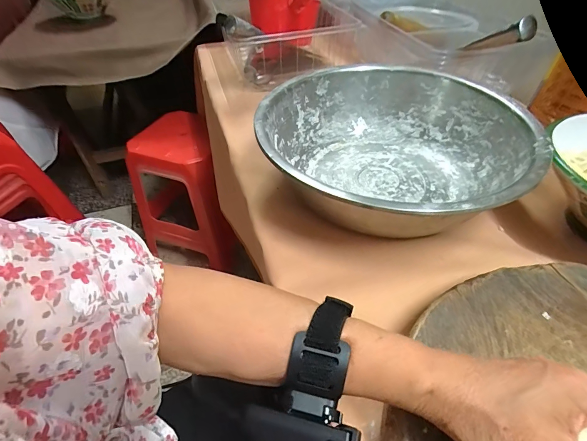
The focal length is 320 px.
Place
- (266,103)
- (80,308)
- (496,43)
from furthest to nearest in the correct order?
(496,43) > (266,103) > (80,308)

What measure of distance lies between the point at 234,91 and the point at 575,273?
2.116 feet

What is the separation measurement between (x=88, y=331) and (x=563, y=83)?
64.1cm

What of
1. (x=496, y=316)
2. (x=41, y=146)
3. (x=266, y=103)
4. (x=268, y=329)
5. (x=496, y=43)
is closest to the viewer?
(x=268, y=329)

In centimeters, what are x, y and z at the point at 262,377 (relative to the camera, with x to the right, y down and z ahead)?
(-2.0, 10.0, 20.7)

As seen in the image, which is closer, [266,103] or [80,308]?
[80,308]

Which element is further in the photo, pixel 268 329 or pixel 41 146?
pixel 41 146

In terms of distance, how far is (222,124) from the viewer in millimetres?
605

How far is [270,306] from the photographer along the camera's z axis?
21.4 cm

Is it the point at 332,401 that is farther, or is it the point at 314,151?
the point at 314,151

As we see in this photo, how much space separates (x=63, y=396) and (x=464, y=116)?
561mm

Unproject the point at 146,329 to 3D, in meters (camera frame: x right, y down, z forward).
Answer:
(-0.083, 0.061, 0.182)

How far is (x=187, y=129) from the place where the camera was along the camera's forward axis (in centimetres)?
103.7

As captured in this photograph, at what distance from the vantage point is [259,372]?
0.20 meters

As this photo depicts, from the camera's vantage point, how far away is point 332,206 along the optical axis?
0.34 metres

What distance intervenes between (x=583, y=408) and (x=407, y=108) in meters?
0.47

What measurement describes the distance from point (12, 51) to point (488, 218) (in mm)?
1204

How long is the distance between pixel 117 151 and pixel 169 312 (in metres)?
1.37

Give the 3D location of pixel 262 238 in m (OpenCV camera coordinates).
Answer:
(-0.039, 0.022, 0.408)

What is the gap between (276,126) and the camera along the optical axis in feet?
1.51

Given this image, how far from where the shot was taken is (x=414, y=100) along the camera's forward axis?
0.53 m

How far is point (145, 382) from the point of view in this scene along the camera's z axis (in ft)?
0.60

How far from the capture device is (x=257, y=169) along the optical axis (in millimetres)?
500
